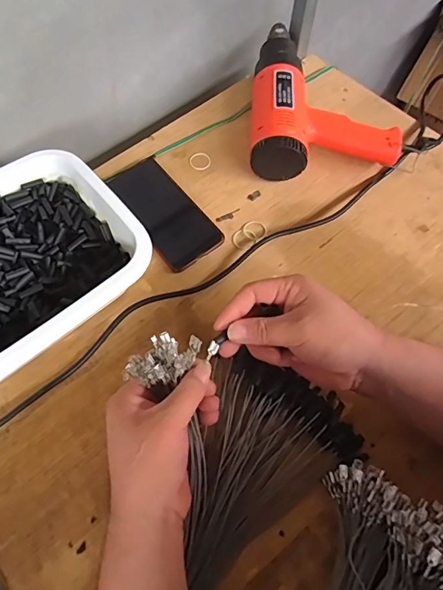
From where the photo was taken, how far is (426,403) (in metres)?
0.39

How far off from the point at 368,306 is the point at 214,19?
48.2 cm

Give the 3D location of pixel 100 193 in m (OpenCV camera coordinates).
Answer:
(-0.133, -0.112, 0.459)

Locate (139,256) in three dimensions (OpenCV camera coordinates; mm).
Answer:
(-85, -41, 444)

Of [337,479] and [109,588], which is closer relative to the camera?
[109,588]

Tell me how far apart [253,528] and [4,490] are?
233mm

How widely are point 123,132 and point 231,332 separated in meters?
0.44

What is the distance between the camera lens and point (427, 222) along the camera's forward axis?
55.1 cm

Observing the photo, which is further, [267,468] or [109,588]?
[267,468]

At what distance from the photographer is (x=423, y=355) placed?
0.38 m

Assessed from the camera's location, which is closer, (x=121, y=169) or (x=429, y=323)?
(x=429, y=323)

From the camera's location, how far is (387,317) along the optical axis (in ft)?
1.64

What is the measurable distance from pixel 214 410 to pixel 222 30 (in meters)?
0.58

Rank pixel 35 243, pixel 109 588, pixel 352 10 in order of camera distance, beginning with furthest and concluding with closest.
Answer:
pixel 352 10 > pixel 35 243 > pixel 109 588

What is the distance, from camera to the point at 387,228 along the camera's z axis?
545 millimetres

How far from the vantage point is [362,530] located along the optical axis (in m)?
0.39

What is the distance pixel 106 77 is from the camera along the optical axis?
21.94 inches

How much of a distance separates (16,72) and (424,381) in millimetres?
527

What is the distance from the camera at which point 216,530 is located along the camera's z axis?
0.40 meters

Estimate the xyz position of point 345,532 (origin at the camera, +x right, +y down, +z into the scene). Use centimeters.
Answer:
(10.1, 19.3, 39.0)

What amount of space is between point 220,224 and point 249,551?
0.34 metres

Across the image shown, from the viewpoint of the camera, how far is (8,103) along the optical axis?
490mm

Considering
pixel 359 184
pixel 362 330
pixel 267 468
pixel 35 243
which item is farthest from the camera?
pixel 359 184
